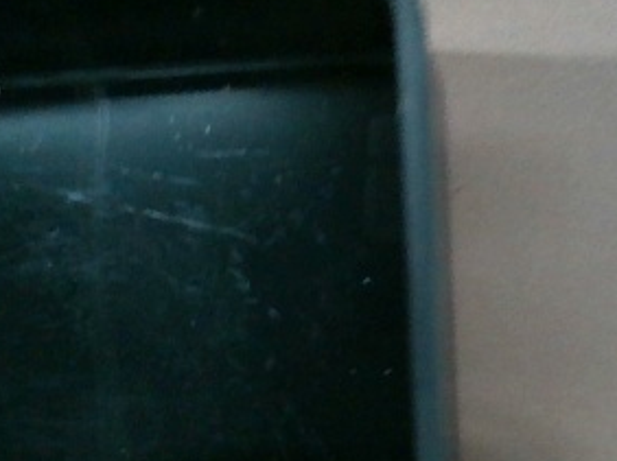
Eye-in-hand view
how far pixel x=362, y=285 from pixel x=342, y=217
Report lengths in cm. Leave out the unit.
1.8
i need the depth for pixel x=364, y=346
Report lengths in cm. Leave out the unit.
21.8
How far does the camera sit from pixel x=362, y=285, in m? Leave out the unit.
0.216
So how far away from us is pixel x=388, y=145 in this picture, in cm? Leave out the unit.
21.0
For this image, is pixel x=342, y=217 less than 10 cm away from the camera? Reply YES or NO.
NO
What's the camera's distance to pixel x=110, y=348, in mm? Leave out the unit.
238
